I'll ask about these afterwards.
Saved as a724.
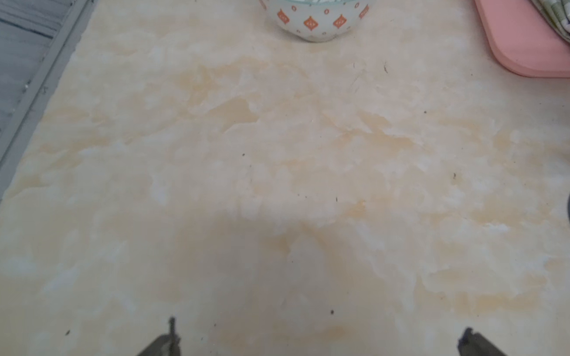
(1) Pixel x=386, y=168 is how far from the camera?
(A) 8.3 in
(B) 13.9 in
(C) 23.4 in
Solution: (A) 8.3 in
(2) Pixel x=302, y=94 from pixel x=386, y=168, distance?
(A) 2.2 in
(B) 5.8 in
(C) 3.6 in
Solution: (C) 3.6 in
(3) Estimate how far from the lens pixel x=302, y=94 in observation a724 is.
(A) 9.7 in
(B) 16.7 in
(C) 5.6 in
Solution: (A) 9.7 in
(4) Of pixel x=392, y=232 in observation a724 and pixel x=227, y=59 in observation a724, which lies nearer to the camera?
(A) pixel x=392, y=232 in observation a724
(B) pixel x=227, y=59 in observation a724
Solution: (A) pixel x=392, y=232 in observation a724
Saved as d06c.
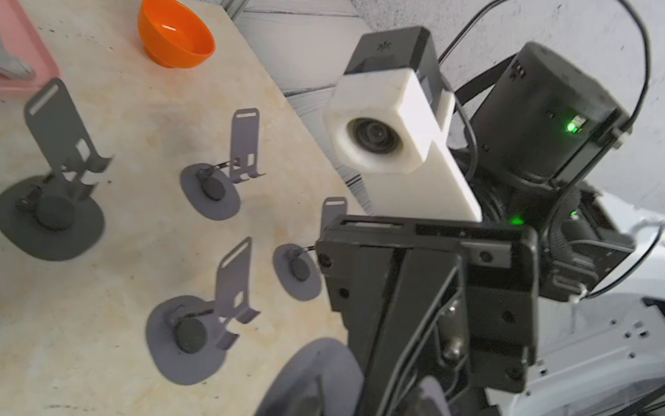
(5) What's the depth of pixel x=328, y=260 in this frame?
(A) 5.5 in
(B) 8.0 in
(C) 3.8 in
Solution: (B) 8.0 in
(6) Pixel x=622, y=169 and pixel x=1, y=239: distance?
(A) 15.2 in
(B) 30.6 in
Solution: (B) 30.6 in
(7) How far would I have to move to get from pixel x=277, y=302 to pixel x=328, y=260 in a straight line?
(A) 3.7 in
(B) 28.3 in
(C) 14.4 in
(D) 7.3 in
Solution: (C) 14.4 in
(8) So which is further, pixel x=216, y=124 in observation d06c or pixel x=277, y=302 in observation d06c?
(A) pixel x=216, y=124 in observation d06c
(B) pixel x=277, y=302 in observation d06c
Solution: (A) pixel x=216, y=124 in observation d06c
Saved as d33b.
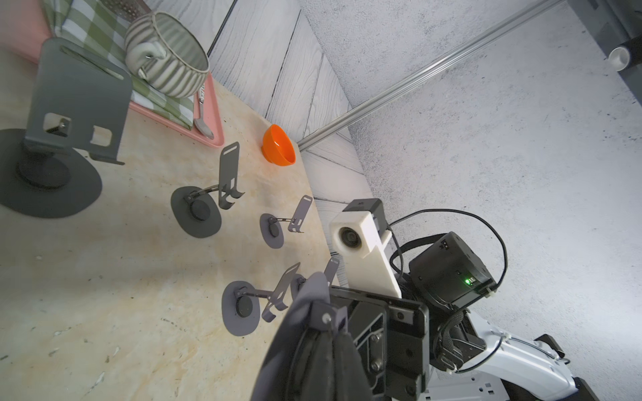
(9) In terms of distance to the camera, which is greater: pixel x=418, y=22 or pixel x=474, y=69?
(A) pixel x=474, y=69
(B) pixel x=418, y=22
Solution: (A) pixel x=474, y=69
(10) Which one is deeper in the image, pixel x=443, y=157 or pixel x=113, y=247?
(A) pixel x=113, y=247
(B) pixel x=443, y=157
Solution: (B) pixel x=443, y=157
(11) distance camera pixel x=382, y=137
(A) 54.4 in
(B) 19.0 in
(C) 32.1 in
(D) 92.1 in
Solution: (C) 32.1 in
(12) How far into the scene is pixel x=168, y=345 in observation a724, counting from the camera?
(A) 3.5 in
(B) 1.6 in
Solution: (A) 3.5 in
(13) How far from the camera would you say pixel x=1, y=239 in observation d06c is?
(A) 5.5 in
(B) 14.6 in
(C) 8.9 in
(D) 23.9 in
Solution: (B) 14.6 in
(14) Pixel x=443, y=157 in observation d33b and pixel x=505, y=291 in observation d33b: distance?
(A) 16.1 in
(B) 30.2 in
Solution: (A) 16.1 in
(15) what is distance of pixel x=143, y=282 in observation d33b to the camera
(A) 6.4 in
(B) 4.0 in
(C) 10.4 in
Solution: (C) 10.4 in
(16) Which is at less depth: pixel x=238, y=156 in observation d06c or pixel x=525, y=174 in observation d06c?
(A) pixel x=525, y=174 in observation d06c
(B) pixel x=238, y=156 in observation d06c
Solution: (A) pixel x=525, y=174 in observation d06c
